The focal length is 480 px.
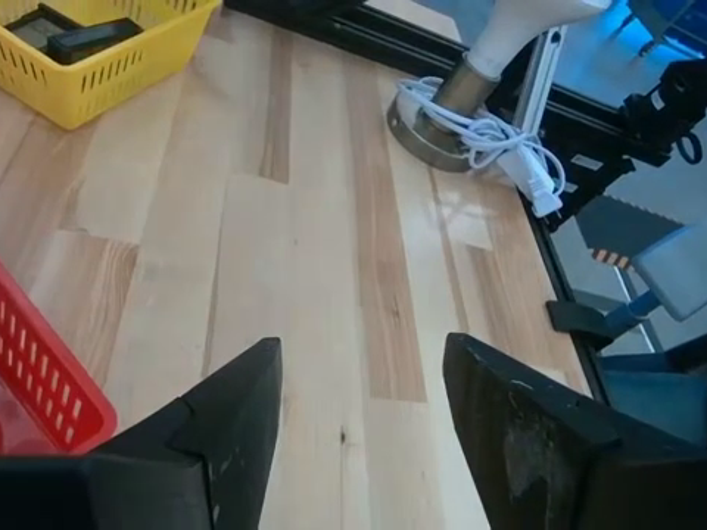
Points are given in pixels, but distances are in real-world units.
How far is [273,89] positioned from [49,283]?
0.25 meters

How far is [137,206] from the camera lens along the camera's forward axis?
0.28 meters

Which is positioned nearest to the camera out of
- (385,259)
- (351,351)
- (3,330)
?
(3,330)

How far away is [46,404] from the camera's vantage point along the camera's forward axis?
183 mm

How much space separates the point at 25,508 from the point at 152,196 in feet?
0.91

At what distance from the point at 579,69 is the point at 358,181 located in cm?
318.8

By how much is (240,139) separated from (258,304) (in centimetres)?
14.0

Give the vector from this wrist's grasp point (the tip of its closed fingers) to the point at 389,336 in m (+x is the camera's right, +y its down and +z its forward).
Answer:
(0.019, 0.025, 0.193)

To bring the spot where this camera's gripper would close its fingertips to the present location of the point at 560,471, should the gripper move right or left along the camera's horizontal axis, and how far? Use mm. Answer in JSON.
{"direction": "right", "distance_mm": 24}

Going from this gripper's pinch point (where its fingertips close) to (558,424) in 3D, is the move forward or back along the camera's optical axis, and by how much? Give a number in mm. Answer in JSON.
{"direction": "back", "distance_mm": 44}

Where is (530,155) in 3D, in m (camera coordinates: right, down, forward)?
(0.162, -0.100, 0.446)

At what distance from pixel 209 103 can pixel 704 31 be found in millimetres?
4323

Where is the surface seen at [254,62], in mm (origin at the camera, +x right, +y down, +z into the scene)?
(-87, -176, 411)

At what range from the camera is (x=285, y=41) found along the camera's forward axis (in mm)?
451

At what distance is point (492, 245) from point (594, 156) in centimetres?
31.5

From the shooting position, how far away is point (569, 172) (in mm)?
638

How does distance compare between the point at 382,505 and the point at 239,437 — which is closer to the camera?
the point at 239,437

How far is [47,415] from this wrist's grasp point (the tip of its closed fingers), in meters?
0.16

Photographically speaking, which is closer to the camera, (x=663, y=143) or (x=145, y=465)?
(x=145, y=465)

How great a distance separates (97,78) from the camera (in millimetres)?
271

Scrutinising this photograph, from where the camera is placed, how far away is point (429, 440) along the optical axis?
272 millimetres

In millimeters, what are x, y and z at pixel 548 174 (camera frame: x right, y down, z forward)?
(181, -84, 455)

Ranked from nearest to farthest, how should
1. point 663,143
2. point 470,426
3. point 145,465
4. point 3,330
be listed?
point 145,465
point 470,426
point 3,330
point 663,143

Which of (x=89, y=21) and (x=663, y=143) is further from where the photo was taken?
(x=663, y=143)

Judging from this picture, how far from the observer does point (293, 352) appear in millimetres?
268

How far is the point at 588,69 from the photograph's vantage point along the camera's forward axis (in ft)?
10.09

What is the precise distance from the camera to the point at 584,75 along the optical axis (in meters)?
3.00
